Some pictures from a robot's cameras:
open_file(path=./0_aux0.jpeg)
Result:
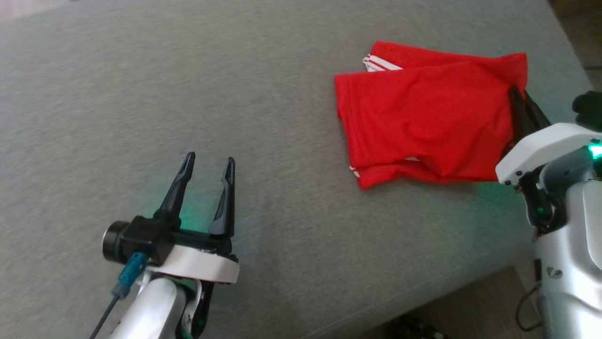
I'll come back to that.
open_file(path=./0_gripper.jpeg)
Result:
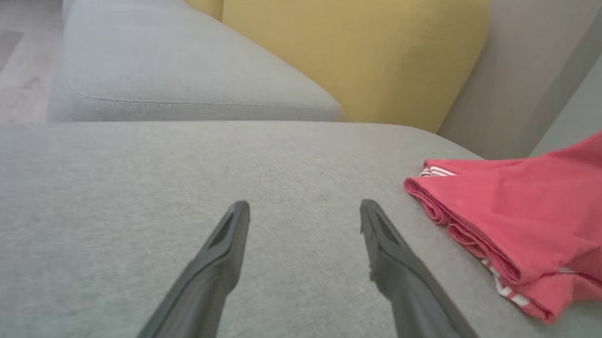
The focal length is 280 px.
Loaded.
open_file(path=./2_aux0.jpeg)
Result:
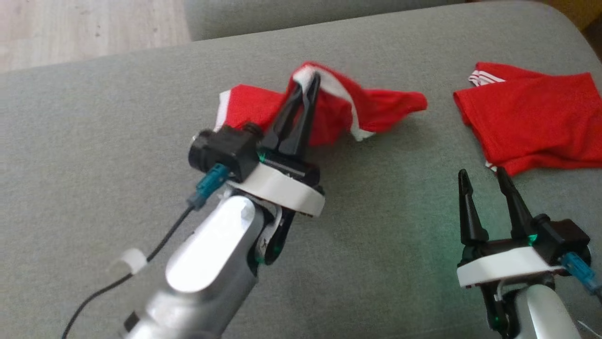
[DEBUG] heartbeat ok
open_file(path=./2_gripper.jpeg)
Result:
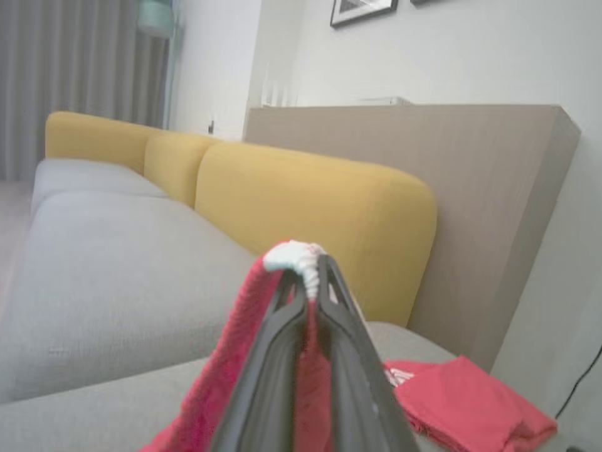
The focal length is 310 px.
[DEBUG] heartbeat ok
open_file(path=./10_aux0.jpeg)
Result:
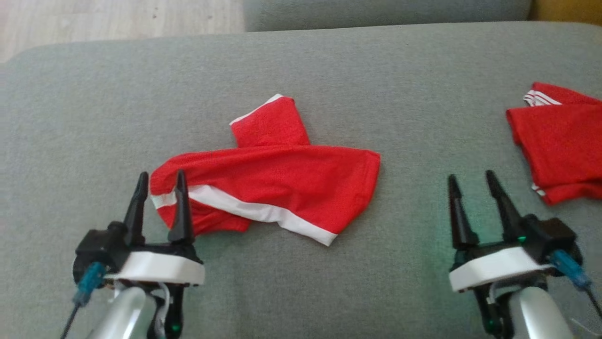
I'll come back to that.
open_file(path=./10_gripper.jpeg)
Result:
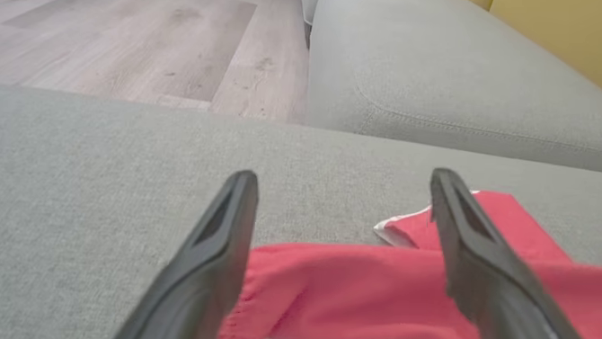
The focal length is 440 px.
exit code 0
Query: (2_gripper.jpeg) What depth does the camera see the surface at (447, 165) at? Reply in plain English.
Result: From where the picture was taken, the surface at (447, 165) is about 84.5 cm away.
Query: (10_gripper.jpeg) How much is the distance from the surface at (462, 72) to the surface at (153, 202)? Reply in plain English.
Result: The surface at (462, 72) and the surface at (153, 202) are 55.1 cm apart.
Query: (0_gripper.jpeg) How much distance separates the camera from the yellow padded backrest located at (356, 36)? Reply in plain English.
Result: The distance between the lens and the yellow padded backrest located at (356, 36) is 71.0 cm.
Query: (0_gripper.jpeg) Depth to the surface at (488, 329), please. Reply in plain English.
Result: The distance from the camera to the surface at (488, 329) comes out to 16.2 cm.
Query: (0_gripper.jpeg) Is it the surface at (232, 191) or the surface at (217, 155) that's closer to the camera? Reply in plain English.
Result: Comparing the surface at (232, 191) with the surface at (217, 155), the nearer to the camera is the surface at (232, 191).
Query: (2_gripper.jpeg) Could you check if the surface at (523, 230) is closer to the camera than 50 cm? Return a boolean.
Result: False
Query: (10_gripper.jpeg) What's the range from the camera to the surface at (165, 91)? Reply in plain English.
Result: The distance between the lens and the surface at (165, 91) is 123.7 cm.
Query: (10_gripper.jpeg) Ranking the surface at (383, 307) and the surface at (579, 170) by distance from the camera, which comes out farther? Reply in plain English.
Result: Of the surface at (383, 307) and the surface at (579, 170), the camera is farther from the surface at (579, 170).
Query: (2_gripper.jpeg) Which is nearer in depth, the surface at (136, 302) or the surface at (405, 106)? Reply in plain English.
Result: Between the surface at (136, 302) and the surface at (405, 106), the one that comes first in depth is the surface at (136, 302).
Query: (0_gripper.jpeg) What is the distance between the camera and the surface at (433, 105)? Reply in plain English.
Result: The estimated depth of the surface at (433, 105) from the camera is 74.8 cm.
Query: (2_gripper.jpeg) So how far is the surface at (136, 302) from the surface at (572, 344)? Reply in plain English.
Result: The surface at (136, 302) and the surface at (572, 344) are 109.3 cm apart.
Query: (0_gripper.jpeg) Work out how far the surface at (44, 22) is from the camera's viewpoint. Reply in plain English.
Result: The camera is separated from the surface at (44, 22) by 179.2 cm.
